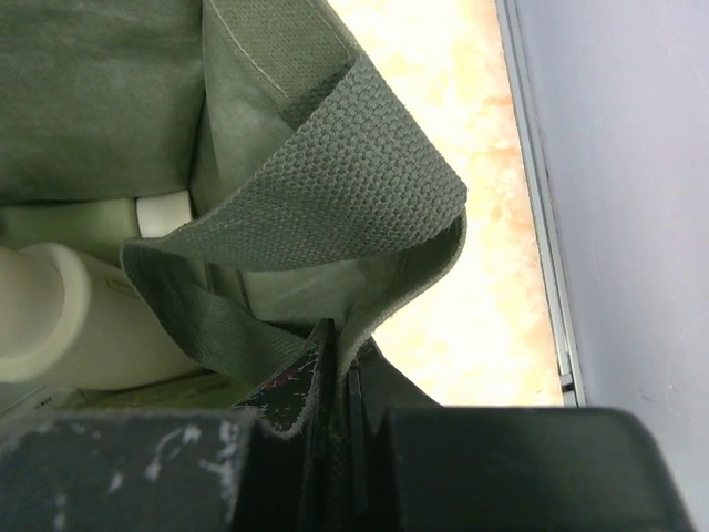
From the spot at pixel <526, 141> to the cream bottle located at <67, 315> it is 42 centimeters.
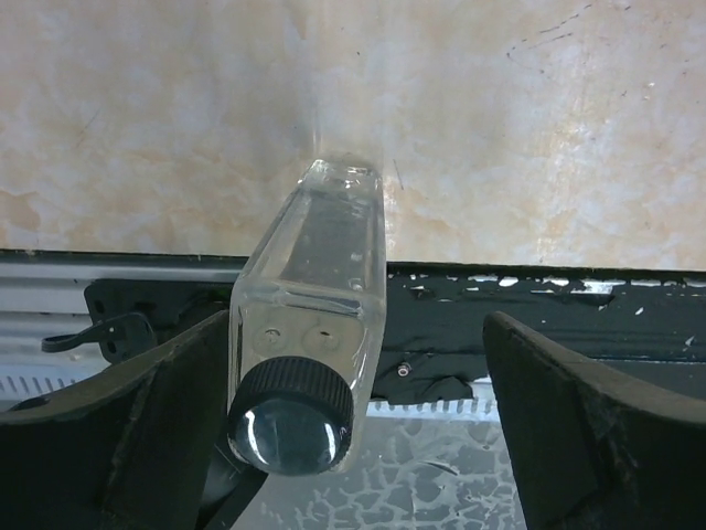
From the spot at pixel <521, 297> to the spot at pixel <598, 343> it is 7 centimeters.
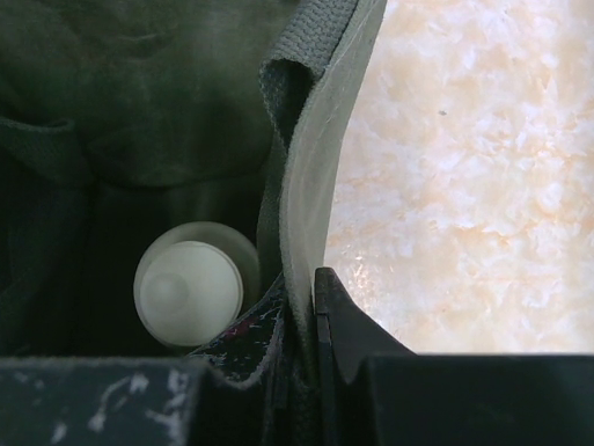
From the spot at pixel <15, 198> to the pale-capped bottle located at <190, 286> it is 13 centimeters.
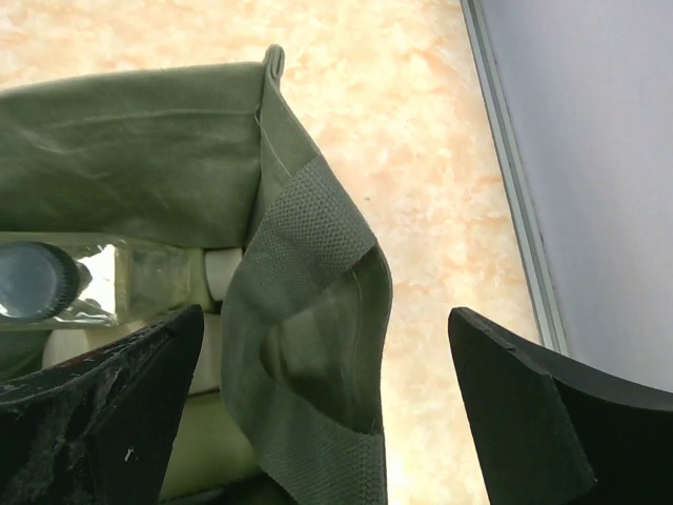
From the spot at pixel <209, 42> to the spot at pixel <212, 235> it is 29 centimeters.
